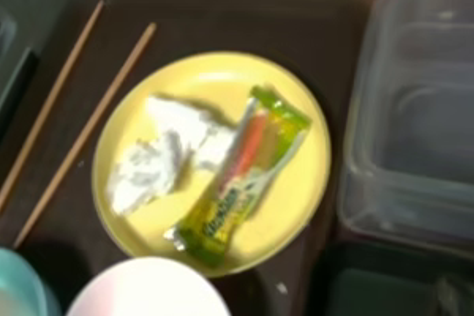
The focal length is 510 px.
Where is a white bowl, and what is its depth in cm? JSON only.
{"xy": [147, 289], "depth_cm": 34.9}
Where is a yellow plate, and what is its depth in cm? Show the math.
Position in the image: (210, 79)
Edge pixels: (103, 132), (323, 189)
Apparent size = √((323 - 103)² + (189 - 132)²) = 227 px
True size ≈ 18.5 cm
Depth = focal length × true size / apparent size = 510 × 18.5 / 227 = 41.6 cm
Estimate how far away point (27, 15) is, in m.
0.492
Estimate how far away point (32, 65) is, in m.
0.504
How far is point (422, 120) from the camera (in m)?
0.368
